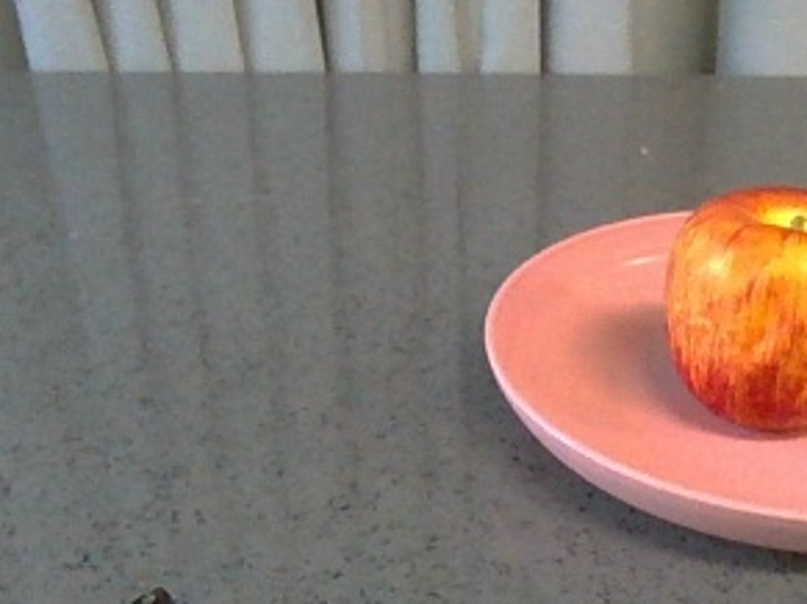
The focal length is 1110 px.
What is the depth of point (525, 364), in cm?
33.5
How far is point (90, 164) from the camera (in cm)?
55.5
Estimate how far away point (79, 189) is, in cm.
52.4
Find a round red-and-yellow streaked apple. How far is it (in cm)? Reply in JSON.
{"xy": [788, 275], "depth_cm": 29.3}
